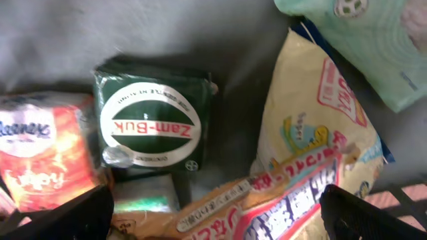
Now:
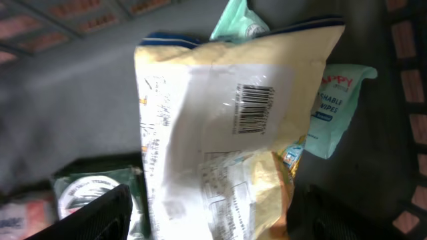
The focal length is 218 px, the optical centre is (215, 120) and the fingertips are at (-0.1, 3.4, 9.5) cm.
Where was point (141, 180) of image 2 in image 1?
[216, 101]
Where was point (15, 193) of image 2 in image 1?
[23, 90]
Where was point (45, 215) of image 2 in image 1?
[79, 126]
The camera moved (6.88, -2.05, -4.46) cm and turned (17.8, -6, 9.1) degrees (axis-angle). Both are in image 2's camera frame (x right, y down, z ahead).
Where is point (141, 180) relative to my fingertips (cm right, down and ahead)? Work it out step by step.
Same point in image 1: (216, 101)
Lens distortion: small
Corrected for the turn = (216, 101) rotated by (-17.8, 6, -9.1) degrees = (242, 168)
Shift in x = 242 - 141 = 101 px
Pixels from centre = 242 - 215 = 27 px
Depth = (focal length · move right - pixels from centre · move ahead) / shift = (218 · 6.88 - 27 · (-4.46)) / 101 = (1499.84 - (-120.42)) / 101 = 1620.26 / 101 = 16.0 cm
Right of the camera = (x - centre x) · depth / focal length = (141 - 215) · 16.0 / 218 = -5.4 cm
Down from the camera = (y - centre y) · depth / focal length = (180 - 120) · 16.0 / 218 = 4.4 cm
Offset = (right, down, depth) - fingertips = (-5.4, 4.4, 16.0) - (-0.1, 3.4, 9.5) = (-5.3, 1.0, 6.5) cm
Is that point where the fingertips would close? no
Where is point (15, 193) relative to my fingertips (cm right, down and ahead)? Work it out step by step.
Same point in image 1: (23, 90)
Lens distortion: small
Corrected for the turn = (23, 90) rotated by (-17.8, 6, -9.1) degrees = (59, 185)
Shift in x = 59 - 15 = 44 px
Pixels from centre = 59 - 215 = -156 px
Depth = (focal length · move right - pixels from centre · move ahead) / shift = (218 · 6.88 - (-156) · (-4.46)) / 44 = (1499.84 - 695.76) / 44 = 804.08 / 44 = 18.3 cm
Right of the camera ≈ -17.0 cm
Down from the camera ≈ 6.2 cm
Offset = (right, down, depth) - fingertips = (-17.0, 6.2, 18.3) - (-0.1, 3.4, 9.5) = (-16.9, 2.8, 8.8) cm
Is that point where the fingertips would close? no
